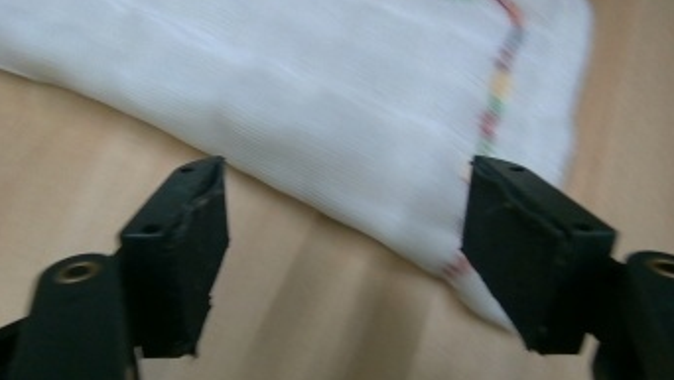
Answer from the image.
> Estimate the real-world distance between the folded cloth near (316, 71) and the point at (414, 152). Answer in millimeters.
50 millimeters
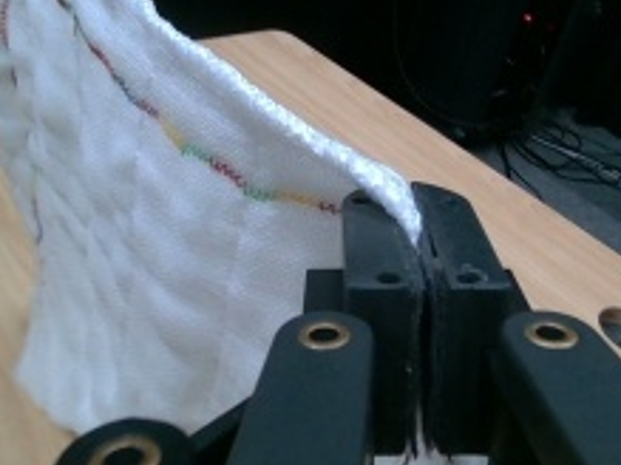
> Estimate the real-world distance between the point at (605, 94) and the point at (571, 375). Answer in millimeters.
2418 millimeters
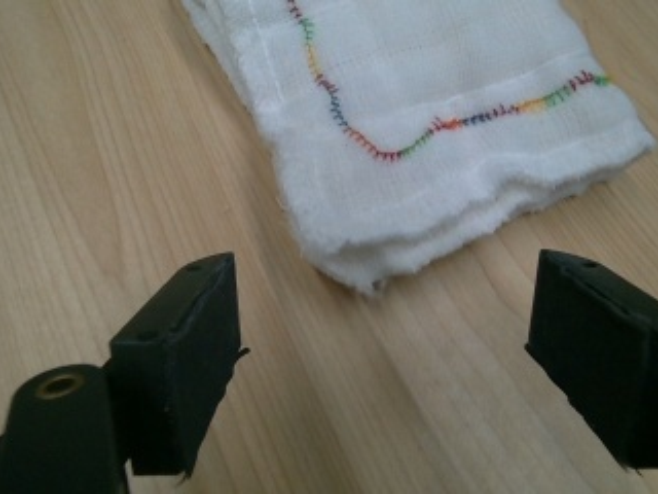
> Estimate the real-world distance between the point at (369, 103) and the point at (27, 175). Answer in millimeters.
111 millimeters
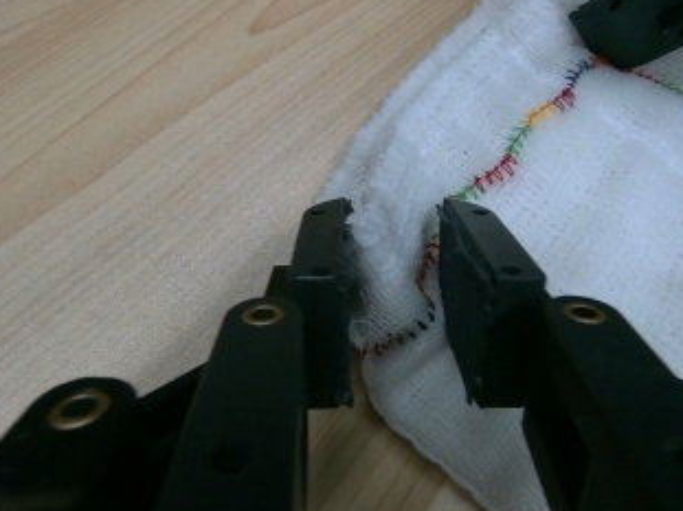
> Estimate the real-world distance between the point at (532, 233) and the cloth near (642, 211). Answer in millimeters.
27 millimeters
